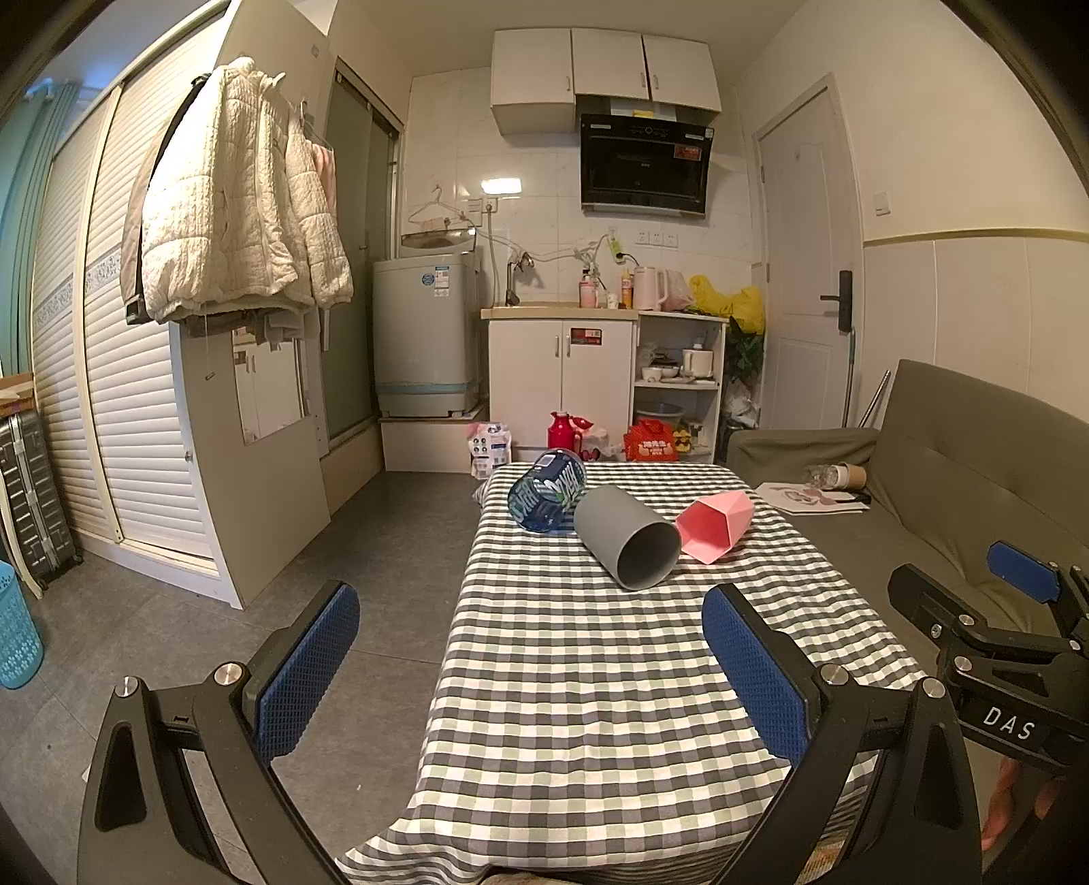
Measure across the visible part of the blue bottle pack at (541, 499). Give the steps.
True size: about 11.3 cm
Edge pixels: (527, 530), (566, 449)
Apparent size = sqrt((566 - 527)^2 + (530 - 449)^2) = 90 px
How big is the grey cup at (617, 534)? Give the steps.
True size: about 11.4 cm
Edge pixels: (576, 506), (670, 571)
Apparent size = sqrt((670 - 576)^2 + (571 - 506)^2) = 114 px
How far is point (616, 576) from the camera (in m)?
0.355
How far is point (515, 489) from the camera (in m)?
0.470
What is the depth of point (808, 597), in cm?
32.9
